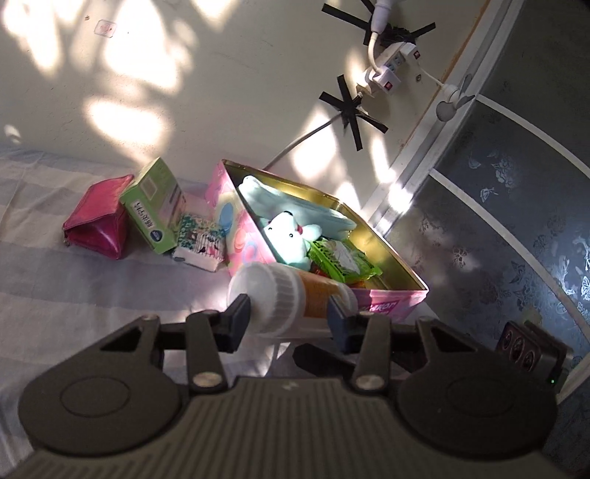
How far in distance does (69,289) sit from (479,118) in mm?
889

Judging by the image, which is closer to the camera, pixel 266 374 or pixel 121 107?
pixel 266 374

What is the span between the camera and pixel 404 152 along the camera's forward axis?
700 millimetres

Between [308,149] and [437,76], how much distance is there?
1.467ft

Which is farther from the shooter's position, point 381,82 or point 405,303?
point 381,82

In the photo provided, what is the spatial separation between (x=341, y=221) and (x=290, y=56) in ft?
1.020

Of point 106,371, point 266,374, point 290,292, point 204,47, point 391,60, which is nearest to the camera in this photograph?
point 106,371

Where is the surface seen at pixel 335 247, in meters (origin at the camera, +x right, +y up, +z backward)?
(0.070, -0.014, -0.407)

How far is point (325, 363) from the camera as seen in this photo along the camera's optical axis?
0.157 metres

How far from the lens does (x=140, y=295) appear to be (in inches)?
8.76

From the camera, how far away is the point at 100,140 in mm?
353

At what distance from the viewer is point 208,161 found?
0.482m

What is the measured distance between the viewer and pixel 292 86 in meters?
0.456

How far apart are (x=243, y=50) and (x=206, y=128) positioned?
0.150 meters

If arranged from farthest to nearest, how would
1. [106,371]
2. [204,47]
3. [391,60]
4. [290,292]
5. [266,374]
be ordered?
[391,60]
[204,47]
[266,374]
[290,292]
[106,371]

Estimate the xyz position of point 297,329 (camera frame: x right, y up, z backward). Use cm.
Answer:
(0.5, -4.9, -14.2)

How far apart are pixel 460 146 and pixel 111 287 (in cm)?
80.5

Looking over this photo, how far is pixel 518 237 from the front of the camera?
485mm

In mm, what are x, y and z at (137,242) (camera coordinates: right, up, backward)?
(-166, -6, -272)

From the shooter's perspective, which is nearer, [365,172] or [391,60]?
[391,60]

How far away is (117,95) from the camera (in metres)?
0.323

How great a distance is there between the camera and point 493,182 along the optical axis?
21.37 inches

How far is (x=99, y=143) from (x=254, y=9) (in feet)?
1.094
